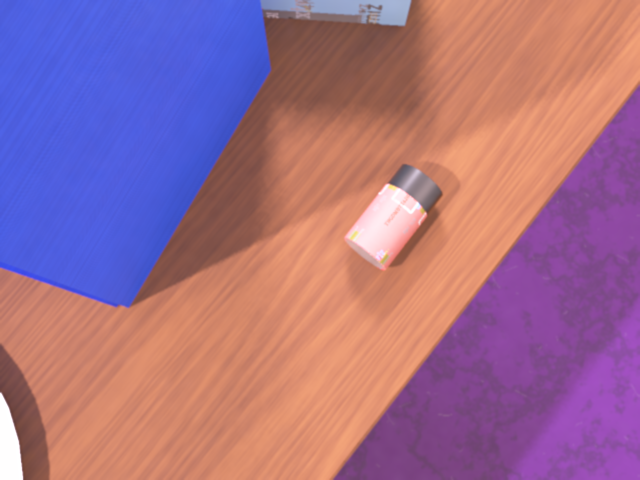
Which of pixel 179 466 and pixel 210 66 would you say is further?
pixel 179 466

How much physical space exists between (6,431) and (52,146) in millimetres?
267

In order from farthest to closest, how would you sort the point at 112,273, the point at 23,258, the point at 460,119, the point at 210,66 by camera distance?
the point at 460,119 → the point at 112,273 → the point at 210,66 → the point at 23,258

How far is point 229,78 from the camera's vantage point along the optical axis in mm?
489

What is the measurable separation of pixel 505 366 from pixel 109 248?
3.736 feet

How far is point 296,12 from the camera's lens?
568 mm

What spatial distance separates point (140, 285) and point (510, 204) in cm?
24.7

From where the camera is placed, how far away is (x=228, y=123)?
1.774 feet

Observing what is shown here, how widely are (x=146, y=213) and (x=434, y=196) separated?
0.18 metres

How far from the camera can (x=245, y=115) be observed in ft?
1.86

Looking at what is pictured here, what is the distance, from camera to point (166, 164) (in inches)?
18.17

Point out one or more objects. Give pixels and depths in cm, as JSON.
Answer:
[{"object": "battery", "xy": [394, 216], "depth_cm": 52.4}]

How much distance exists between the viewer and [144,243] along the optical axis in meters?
0.50

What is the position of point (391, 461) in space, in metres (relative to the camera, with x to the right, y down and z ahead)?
(0.122, 0.379, 1.449)

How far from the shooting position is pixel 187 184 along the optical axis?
0.52 meters

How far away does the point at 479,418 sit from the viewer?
1461mm

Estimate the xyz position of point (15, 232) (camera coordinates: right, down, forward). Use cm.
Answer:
(-11.6, -0.3, 32.4)

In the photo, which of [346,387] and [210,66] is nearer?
[210,66]
